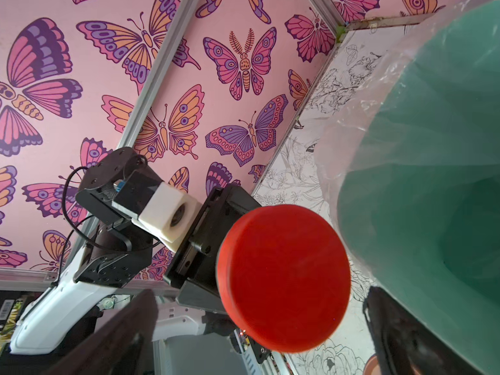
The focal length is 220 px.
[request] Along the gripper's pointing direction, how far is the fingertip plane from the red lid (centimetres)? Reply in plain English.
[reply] About 1.3 centimetres along the axis.
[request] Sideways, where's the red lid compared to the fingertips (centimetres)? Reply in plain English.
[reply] It comes to 0.9 centimetres to the right.
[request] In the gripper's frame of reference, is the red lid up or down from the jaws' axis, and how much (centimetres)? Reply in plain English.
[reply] 0.7 centimetres up in the wrist view.
